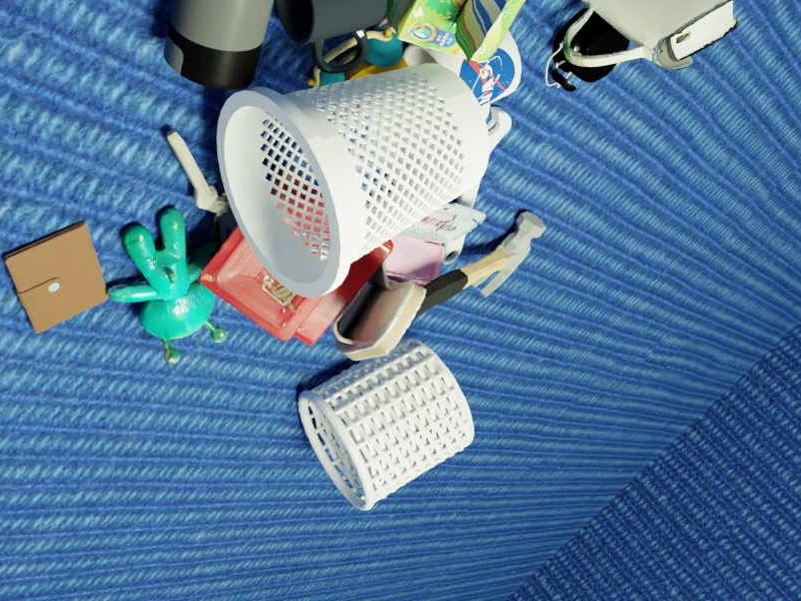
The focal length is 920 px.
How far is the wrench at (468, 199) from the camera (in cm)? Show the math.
Opposite edges: (504, 109), (446, 264)
Physical size across the view ≈ 21.8 cm
Size in the image = √((504 − 446)² + (264 − 109)²) = 165 px
Depth = focal length × physical size / size in the image = 920 × 21.8 / 165 = 121.6 cm
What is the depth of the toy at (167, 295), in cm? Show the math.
Opposite edges: (161, 212), (221, 341)
Physical size across the view ≈ 15.5 cm
Size in the image = √((221 − 161)² + (341 − 212)²) = 142 px
Depth = focal length × physical size / size in the image = 920 × 15.5 / 142 = 100.4 cm
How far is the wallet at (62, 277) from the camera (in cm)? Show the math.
Opposite edges: (16, 295), (98, 259)
Physical size across the view ≈ 9.0 cm
Size in the image = √((98 − 16)² + (295 − 259)²) = 90 px
Depth = focal length × physical size / size in the image = 920 × 9.0 / 90 = 92.0 cm
